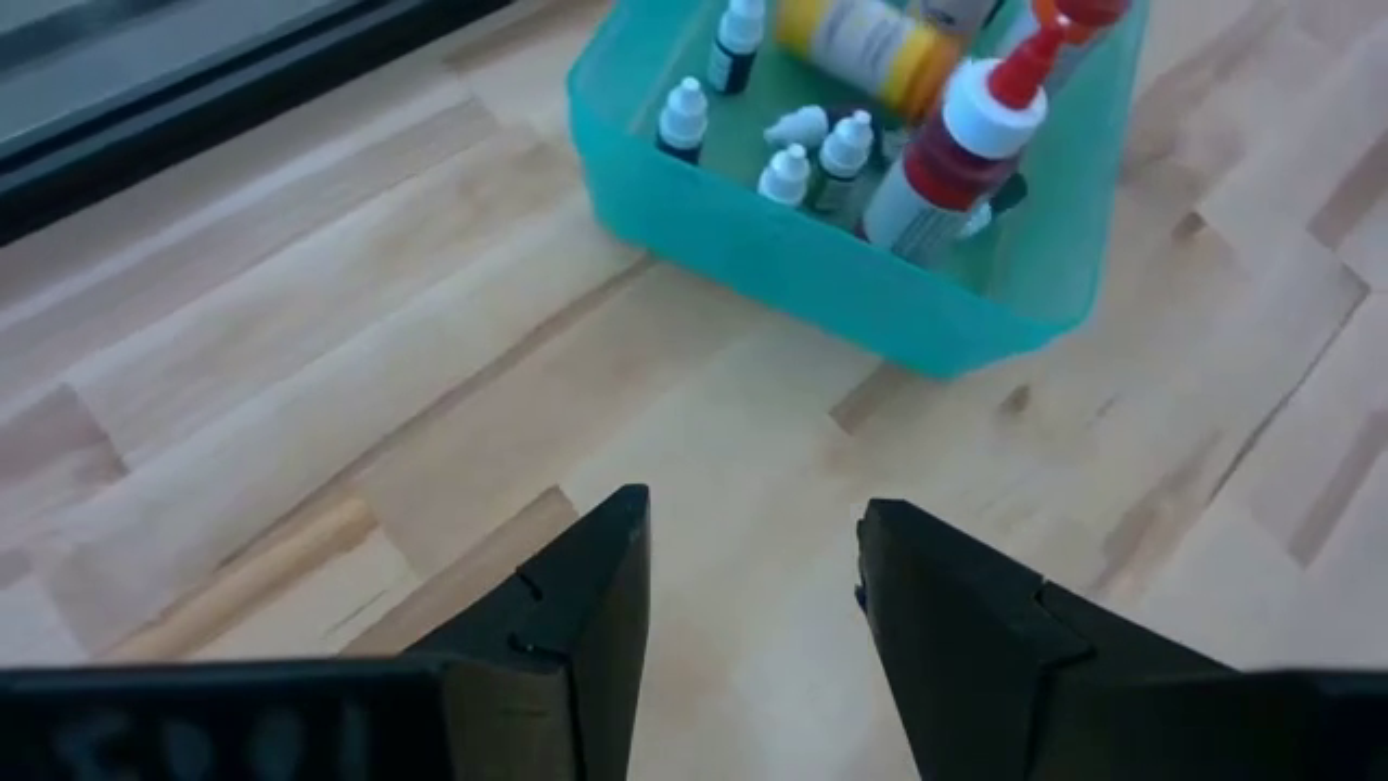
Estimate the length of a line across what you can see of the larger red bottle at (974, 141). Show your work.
Real size: about 3.0 cm
Opposite edges: (935, 114), (1014, 168)
Apparent size = sqrt((1014 - 935)^2 + (168 - 114)^2) = 96 px
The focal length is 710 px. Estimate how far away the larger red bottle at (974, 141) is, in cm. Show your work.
Depth = focal length * real size / apparent size = 710 * 3.0 / 96 = 22.2 cm
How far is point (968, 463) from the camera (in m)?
0.274
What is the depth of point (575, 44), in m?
0.313
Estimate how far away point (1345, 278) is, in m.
0.342
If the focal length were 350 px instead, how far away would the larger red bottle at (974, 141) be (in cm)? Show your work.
Depth = focal length * real size / apparent size = 350 * 3.0 / 96 = 10.9 cm
